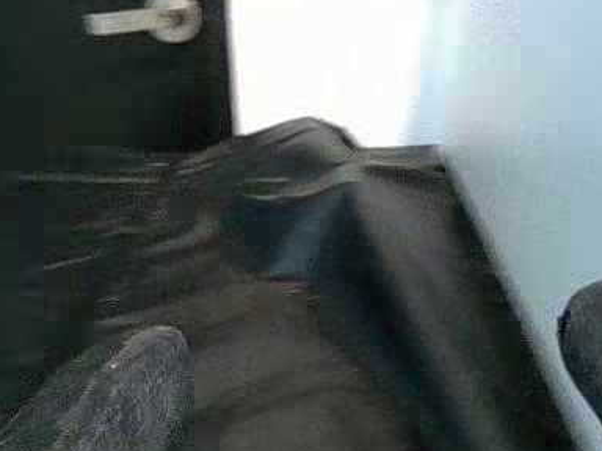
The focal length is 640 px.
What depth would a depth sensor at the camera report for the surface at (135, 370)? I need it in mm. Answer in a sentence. It's roughly 82 mm from the lens.
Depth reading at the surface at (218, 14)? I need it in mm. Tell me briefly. About 746 mm from the camera.
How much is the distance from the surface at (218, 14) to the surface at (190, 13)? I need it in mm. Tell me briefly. About 37 mm.
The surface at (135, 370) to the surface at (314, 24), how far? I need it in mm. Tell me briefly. Roughly 721 mm.
